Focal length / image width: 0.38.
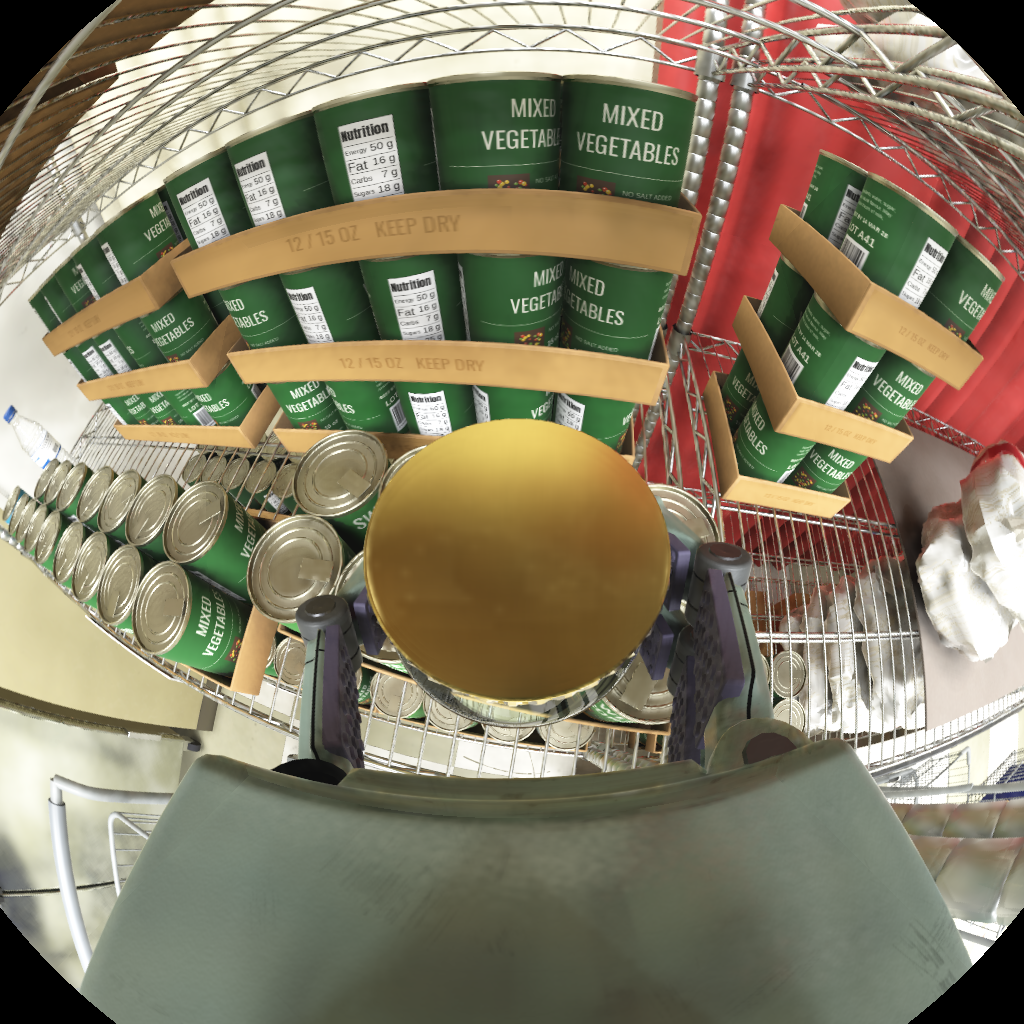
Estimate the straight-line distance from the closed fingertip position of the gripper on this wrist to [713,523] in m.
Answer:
0.165

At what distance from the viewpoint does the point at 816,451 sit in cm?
30.5

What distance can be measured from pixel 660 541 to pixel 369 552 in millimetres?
63

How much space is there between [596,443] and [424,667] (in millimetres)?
65

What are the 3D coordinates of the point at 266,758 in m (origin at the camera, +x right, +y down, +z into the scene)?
(-0.927, 0.931, 1.060)

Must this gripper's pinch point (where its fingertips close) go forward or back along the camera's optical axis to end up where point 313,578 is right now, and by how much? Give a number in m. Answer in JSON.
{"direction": "forward", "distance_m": 0.090}

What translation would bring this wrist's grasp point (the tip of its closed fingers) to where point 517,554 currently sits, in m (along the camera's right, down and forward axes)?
(-0.001, -0.011, -0.049)

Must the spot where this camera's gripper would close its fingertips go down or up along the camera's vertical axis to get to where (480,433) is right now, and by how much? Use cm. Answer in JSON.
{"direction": "up", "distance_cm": 4.0}

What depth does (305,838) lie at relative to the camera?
0.024 metres

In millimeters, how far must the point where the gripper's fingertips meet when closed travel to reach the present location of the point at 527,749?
629

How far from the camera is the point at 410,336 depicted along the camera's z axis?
0.264 m

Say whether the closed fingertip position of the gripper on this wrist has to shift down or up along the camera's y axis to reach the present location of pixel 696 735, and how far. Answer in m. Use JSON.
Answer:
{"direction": "down", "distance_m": 0.019}

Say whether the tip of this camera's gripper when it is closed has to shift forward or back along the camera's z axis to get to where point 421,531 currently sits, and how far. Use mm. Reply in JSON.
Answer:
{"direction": "back", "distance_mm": 46}

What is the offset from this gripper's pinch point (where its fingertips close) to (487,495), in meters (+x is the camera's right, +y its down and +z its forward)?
(-0.007, -0.024, -0.042)

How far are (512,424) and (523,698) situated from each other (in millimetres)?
64

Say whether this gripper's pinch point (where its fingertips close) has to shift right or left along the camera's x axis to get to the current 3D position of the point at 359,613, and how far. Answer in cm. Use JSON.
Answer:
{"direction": "left", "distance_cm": 4.2}

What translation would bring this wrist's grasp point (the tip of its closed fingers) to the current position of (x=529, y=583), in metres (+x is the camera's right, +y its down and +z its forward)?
(0.002, -0.006, -0.053)

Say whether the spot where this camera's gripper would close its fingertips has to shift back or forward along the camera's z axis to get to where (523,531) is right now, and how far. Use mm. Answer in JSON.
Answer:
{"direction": "back", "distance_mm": 47}

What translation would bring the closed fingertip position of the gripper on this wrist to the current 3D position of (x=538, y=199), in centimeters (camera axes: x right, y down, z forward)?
(1.2, -18.6, 3.2)

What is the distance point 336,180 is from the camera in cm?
15.8
